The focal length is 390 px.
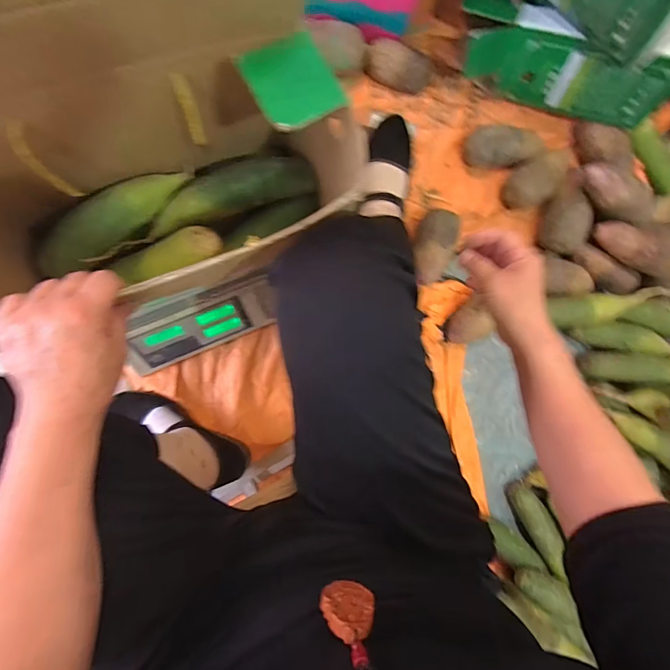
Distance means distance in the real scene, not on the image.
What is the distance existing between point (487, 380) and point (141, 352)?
616 mm

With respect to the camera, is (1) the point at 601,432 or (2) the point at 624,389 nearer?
(1) the point at 601,432

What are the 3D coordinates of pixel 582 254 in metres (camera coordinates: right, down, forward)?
(0.462, -0.149, 0.721)

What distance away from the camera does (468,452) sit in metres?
0.746

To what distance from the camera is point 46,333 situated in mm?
266

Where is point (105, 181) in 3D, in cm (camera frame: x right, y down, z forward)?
(-26.0, -17.3, 43.7)

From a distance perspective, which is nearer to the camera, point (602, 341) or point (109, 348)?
point (109, 348)

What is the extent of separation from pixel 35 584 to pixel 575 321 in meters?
0.796

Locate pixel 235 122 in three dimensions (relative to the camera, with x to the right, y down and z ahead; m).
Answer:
(-0.108, -0.230, 0.418)

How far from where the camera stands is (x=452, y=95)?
71.6cm

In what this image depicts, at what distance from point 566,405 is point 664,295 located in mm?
548

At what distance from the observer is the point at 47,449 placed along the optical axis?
263 mm

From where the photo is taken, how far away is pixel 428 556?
293 mm

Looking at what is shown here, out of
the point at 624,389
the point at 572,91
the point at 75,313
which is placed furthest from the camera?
the point at 624,389

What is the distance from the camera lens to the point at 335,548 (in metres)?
0.319

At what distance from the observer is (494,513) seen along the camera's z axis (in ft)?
2.533

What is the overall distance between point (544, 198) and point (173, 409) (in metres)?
0.738

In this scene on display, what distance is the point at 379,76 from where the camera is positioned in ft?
2.196

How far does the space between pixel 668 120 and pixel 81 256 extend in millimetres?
1065

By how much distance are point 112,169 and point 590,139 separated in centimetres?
80.6

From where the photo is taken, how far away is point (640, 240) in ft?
2.152

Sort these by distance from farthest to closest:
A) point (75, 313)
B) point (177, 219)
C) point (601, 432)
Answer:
point (177, 219)
point (601, 432)
point (75, 313)

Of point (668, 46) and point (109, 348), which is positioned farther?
point (668, 46)
